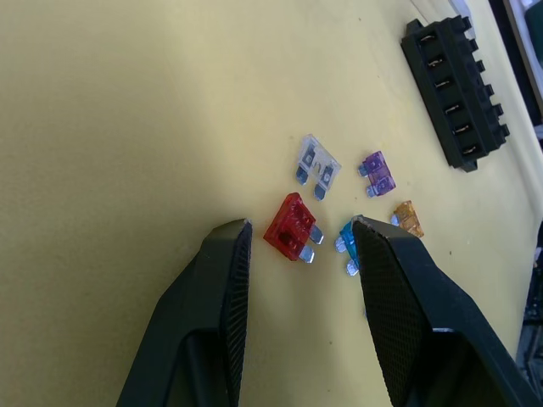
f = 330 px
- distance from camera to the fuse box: 0.214 meters
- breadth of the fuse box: 0.043 meters
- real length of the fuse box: 0.095 meters
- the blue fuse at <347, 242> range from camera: 0.125 meters
